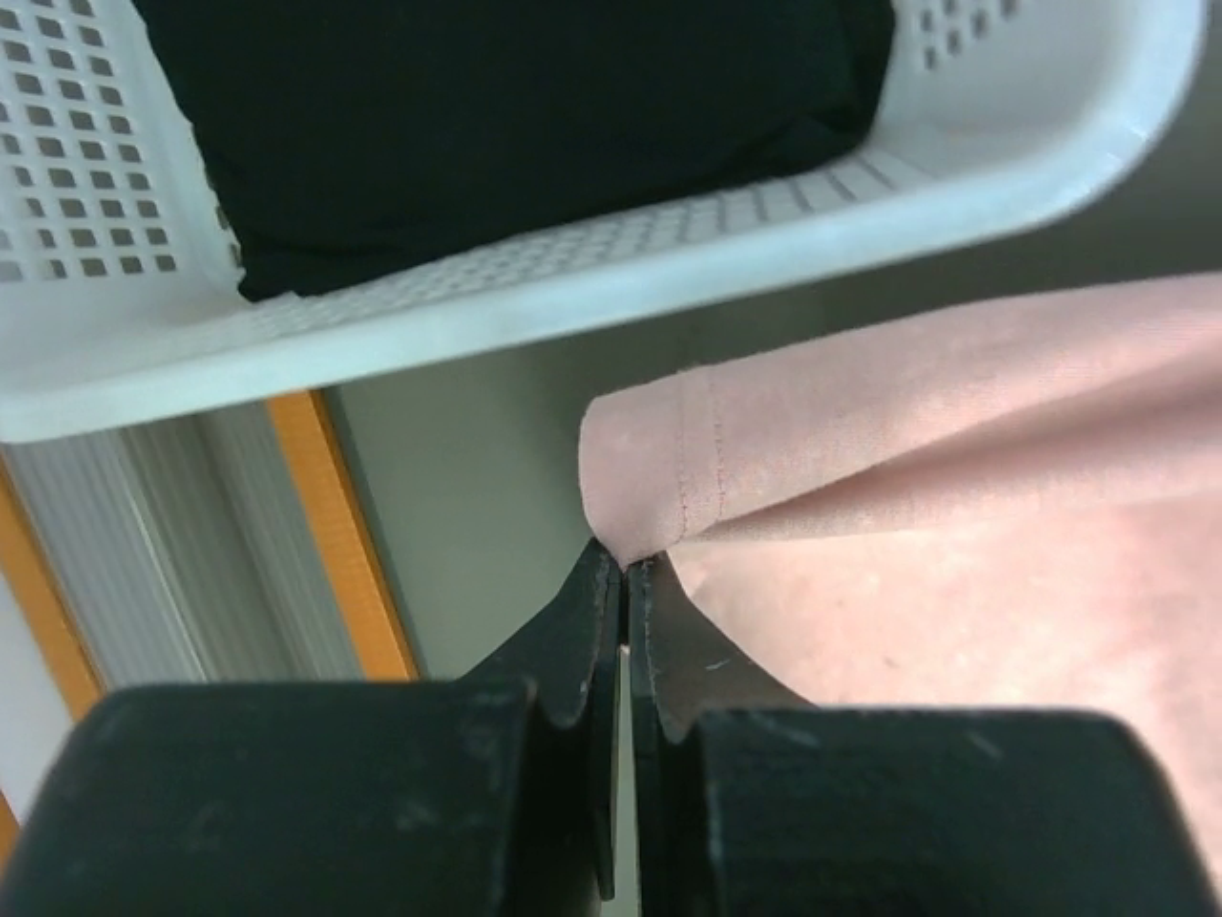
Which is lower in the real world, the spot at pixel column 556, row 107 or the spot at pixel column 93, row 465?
the spot at pixel column 93, row 465
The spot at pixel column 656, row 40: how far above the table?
1.0 inches
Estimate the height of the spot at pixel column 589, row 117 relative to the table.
1.0 inches
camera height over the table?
11.1 inches
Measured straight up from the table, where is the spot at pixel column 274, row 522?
0.0 inches
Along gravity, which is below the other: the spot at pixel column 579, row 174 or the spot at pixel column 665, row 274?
the spot at pixel column 579, row 174
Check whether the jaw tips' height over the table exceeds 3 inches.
yes
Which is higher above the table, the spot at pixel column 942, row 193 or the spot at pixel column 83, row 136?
the spot at pixel column 942, row 193
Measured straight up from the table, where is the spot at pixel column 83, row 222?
1.6 inches
